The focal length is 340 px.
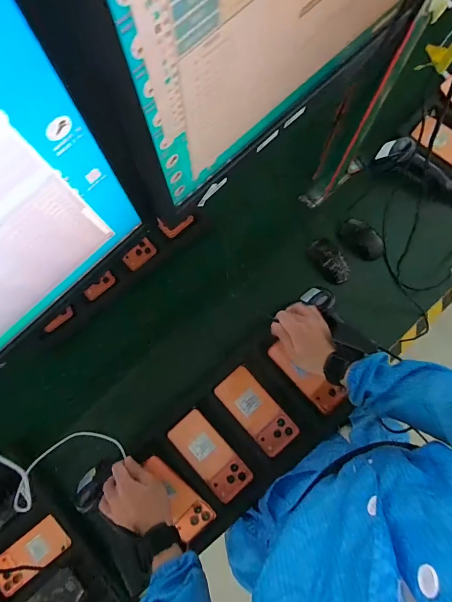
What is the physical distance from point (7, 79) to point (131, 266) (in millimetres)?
695

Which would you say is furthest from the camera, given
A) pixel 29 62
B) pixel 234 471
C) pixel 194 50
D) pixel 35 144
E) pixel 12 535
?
pixel 12 535

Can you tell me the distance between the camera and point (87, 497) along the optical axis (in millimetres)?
661

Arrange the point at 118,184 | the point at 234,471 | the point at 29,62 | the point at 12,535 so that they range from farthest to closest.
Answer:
the point at 12,535
the point at 234,471
the point at 118,184
the point at 29,62

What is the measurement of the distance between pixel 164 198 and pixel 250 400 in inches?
17.66

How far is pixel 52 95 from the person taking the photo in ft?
0.462

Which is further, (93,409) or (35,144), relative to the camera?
(93,409)

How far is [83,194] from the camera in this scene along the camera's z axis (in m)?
0.217

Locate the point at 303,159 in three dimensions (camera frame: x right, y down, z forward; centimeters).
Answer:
(17.3, -31.5, 75.5)

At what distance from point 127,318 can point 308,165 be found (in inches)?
21.71

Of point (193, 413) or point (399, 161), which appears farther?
point (399, 161)

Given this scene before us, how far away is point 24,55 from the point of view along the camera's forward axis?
0.118 m

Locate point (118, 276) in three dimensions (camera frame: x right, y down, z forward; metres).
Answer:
(-0.256, -0.060, 0.808)

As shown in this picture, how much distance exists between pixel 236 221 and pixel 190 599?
710mm

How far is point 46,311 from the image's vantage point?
0.330 m

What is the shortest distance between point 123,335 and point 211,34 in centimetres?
72.4

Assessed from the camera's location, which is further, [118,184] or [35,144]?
[118,184]

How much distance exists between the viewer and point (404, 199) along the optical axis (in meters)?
0.793

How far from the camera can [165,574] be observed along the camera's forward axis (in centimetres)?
46.0

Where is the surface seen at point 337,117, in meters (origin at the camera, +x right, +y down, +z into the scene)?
(0.220, -0.363, 0.669)

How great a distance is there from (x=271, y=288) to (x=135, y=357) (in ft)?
1.262

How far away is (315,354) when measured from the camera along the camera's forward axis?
1.806 feet

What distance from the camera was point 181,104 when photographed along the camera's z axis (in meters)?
0.213
